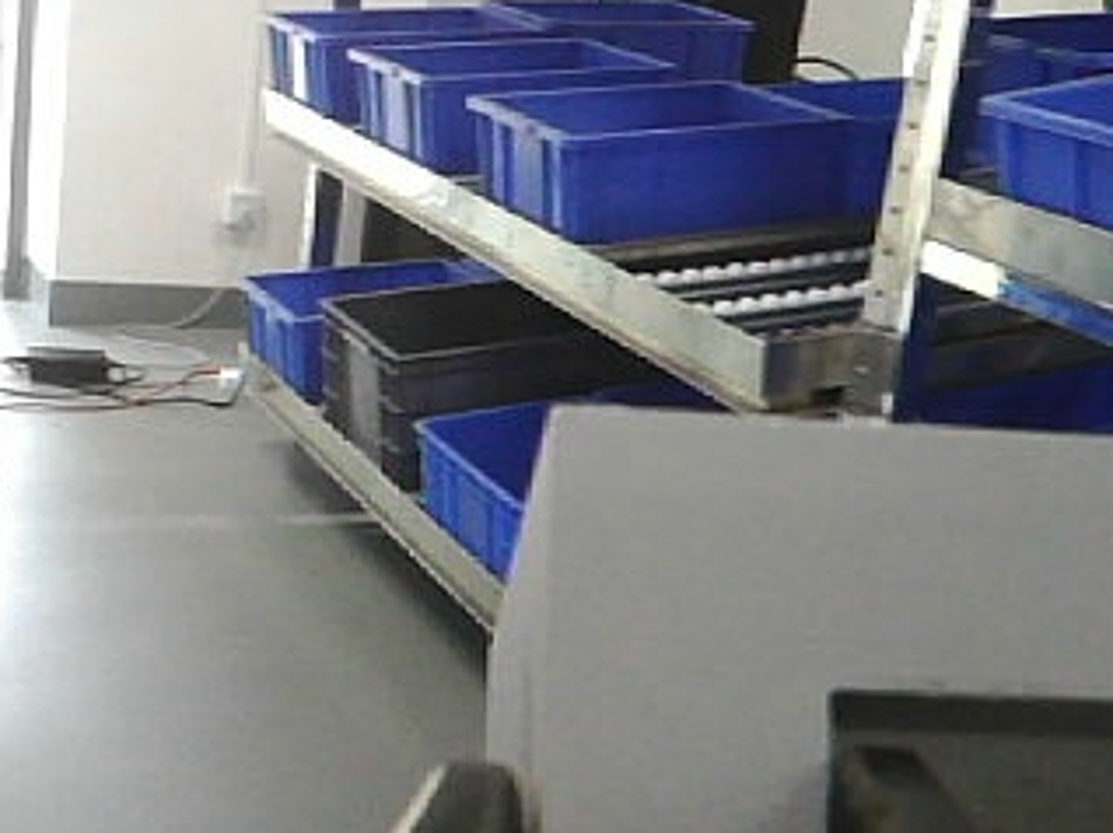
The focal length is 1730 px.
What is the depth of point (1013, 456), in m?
0.123
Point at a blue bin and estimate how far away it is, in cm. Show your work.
Location: (680, 155)
Opposite edges: (485, 173), (837, 151)
Size in the image = √((837 − 485)² + (173 − 151)²) = 353 px
Real size ≈ 51.6 cm
Distance = focal length × real size ÷ size in the image = 1730 × 51.6 ÷ 353 = 252.9 cm
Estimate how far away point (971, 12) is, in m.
1.852
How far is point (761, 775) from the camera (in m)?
0.109
